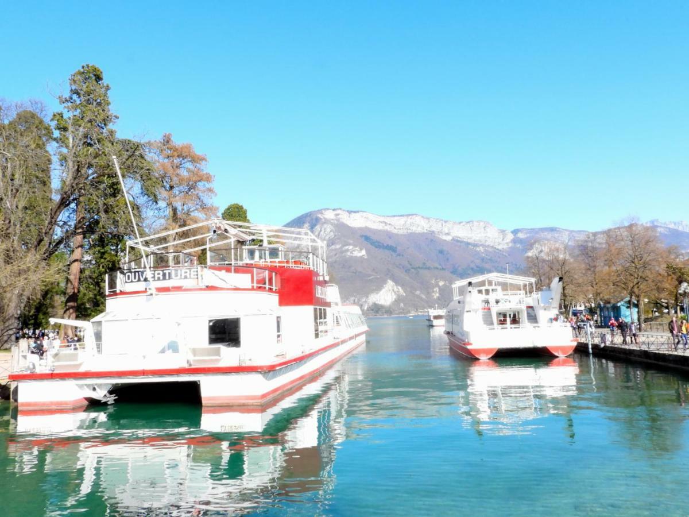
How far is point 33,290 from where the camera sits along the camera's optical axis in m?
33.1

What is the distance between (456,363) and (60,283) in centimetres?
3496

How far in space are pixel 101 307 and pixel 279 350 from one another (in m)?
31.1

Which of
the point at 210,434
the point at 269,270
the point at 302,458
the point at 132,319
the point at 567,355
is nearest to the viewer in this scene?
the point at 302,458

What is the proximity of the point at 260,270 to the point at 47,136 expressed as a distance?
29.4 meters

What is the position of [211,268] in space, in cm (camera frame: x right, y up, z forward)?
(-573, -43, 2397)

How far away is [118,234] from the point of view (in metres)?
38.0

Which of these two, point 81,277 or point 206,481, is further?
point 81,277

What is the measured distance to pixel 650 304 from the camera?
72.1m

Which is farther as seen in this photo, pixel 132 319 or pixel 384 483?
pixel 132 319

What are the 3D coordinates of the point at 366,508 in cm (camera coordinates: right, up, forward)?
(40, -456, 1015)

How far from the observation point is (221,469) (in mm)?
12766

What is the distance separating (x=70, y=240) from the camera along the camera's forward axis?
1539 inches

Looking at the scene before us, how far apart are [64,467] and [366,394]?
13516 mm

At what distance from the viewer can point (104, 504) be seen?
10.7 metres

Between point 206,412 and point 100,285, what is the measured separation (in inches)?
1163

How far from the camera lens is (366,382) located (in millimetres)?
28641

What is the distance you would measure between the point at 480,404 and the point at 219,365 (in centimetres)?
961

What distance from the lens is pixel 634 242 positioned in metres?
51.9

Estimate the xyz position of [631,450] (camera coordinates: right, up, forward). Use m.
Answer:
(6.94, -4.64, 13.41)

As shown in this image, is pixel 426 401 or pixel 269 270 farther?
pixel 269 270

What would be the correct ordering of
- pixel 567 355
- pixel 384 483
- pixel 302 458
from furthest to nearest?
pixel 567 355 → pixel 302 458 → pixel 384 483

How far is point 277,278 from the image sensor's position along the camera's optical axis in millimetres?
27766
